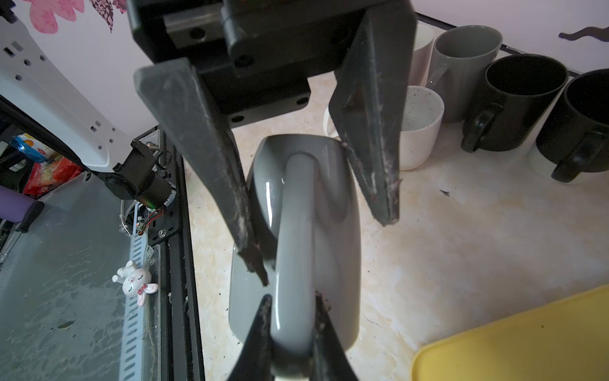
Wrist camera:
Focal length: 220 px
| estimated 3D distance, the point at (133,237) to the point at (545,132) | 27.2 inches |
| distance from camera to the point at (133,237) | 17.5 inches |
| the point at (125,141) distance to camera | 13.6 inches |
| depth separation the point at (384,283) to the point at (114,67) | 9.2 inches |
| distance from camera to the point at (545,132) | 11.4 inches |
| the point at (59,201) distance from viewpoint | 23.1 inches |
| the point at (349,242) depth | 4.4 inches |
